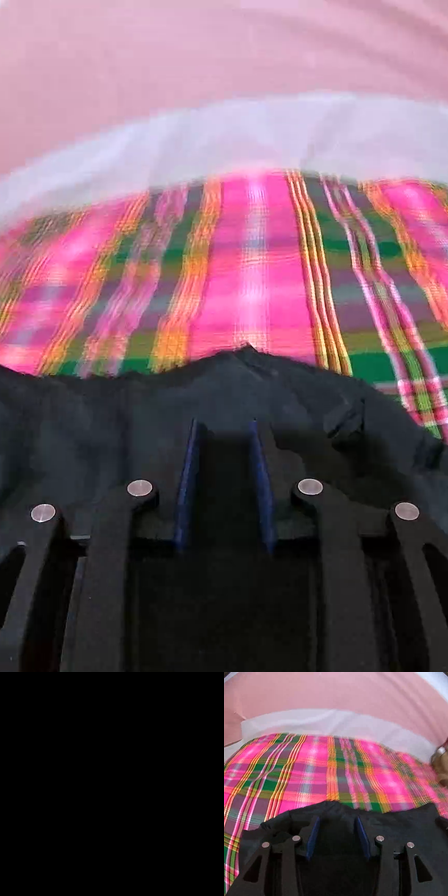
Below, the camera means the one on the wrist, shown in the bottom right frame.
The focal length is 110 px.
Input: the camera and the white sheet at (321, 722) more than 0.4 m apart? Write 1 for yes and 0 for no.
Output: 1
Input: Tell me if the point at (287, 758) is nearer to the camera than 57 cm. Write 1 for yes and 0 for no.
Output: 1
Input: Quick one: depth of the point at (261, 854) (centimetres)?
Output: 4.6 cm
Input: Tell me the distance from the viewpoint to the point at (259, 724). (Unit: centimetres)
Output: 42.2 cm
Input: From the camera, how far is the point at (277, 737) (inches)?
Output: 16.8 in
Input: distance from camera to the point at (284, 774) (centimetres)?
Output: 26.6 cm
